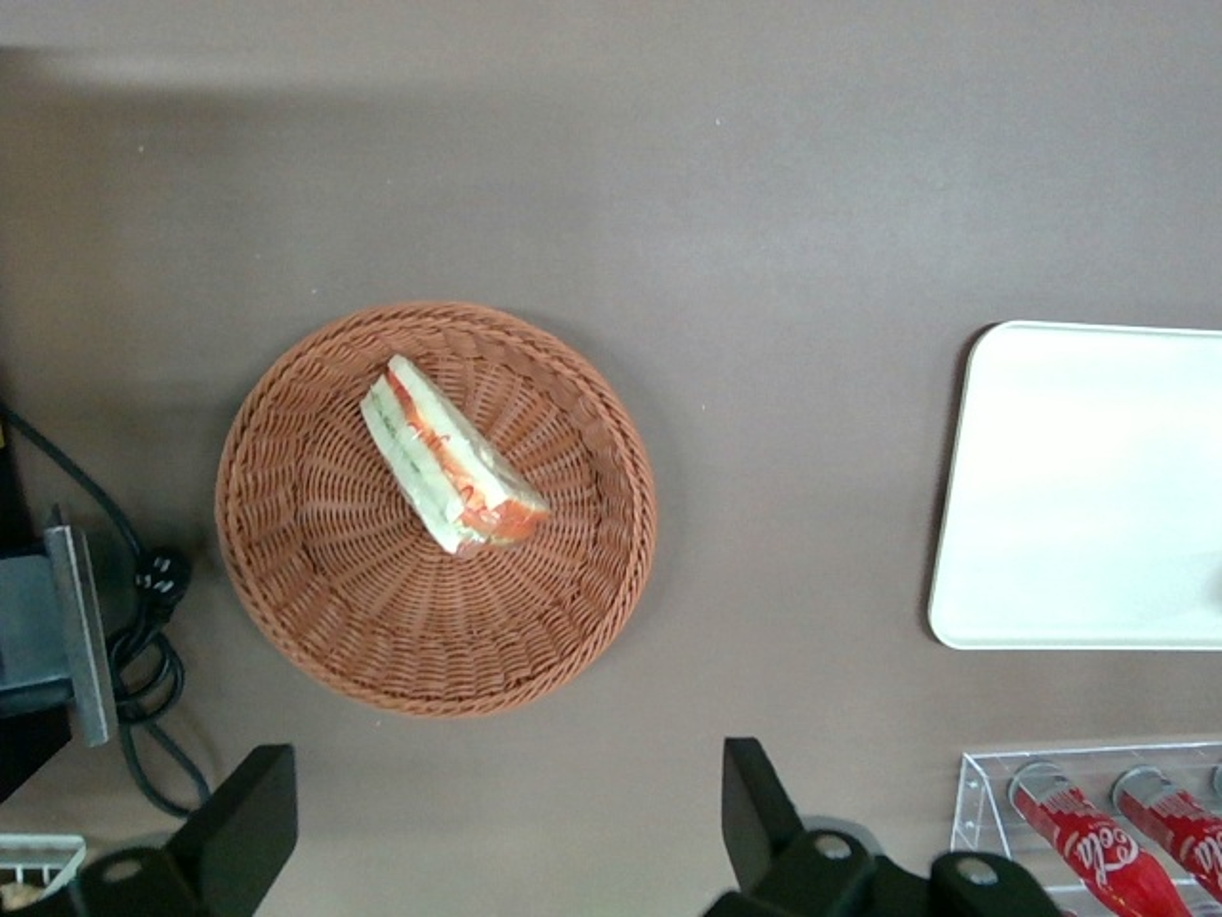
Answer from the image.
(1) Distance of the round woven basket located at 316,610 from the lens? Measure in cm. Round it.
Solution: ~53 centimetres
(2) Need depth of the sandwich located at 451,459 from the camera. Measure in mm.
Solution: ~446 millimetres
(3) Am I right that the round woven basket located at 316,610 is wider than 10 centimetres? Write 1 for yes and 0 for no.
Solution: 1
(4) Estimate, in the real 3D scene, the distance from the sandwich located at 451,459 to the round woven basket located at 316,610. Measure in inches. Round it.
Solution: ~7 inches
